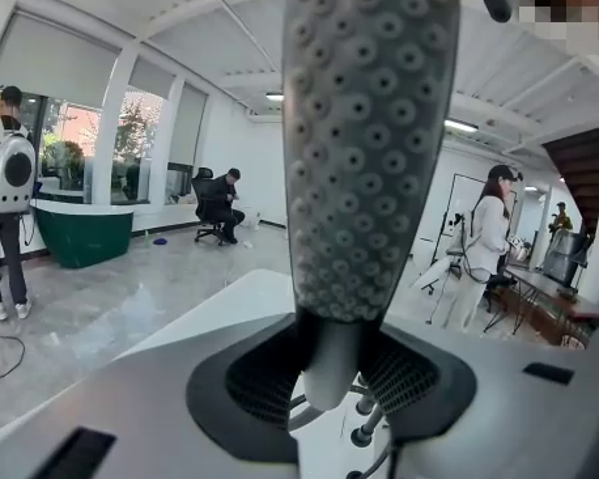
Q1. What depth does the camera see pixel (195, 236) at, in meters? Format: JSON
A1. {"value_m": 3.259}

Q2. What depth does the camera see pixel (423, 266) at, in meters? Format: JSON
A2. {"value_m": 3.339}

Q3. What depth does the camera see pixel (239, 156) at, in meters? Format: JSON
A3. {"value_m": 4.475}

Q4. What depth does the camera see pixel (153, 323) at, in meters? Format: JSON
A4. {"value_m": 1.338}

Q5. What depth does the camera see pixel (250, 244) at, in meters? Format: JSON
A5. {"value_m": 3.314}

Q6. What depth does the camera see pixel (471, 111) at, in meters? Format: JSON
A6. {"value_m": 1.871}

